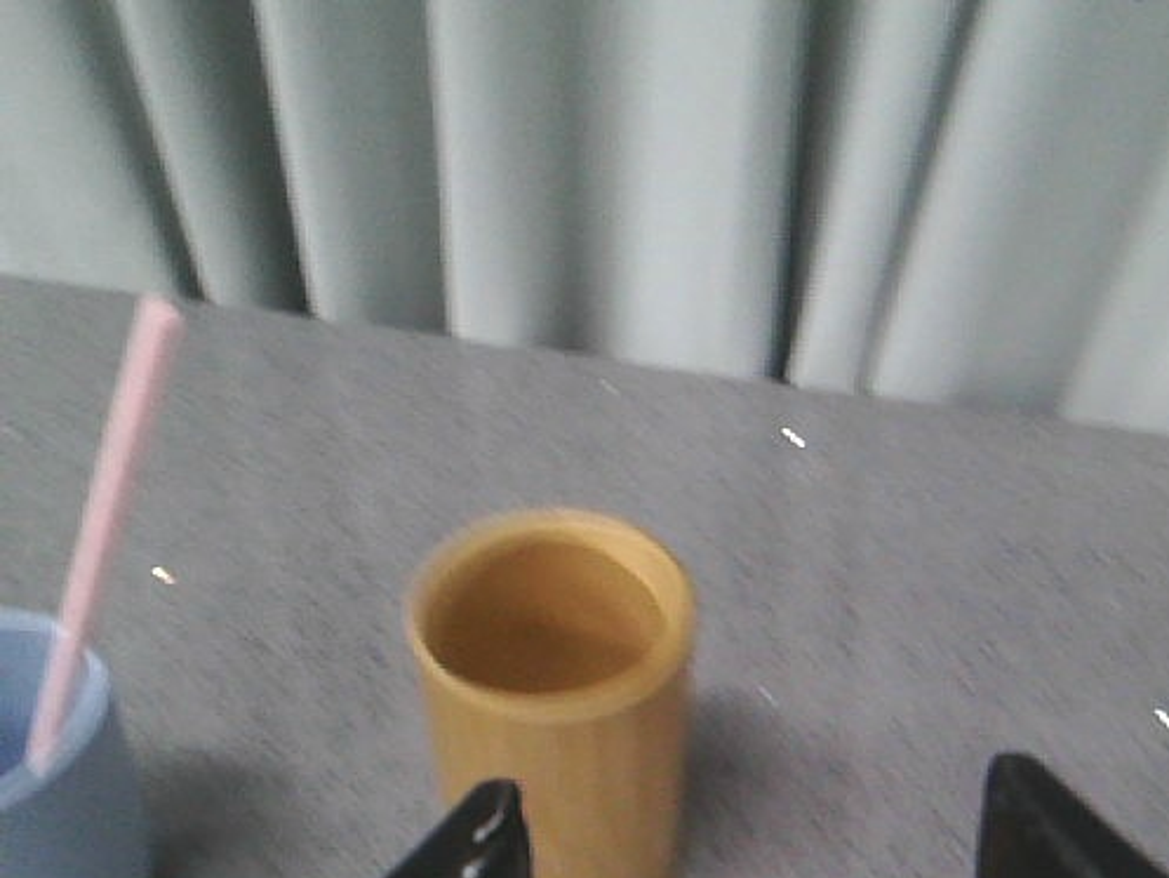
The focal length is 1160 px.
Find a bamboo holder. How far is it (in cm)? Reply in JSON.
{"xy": [560, 719], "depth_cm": 29.8}
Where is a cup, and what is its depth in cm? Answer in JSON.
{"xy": [59, 813], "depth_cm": 31.3}
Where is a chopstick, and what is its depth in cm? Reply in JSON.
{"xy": [107, 504], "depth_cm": 30.5}
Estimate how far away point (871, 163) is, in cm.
56.6
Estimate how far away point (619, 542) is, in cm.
34.7
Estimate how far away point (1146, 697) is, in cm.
49.0
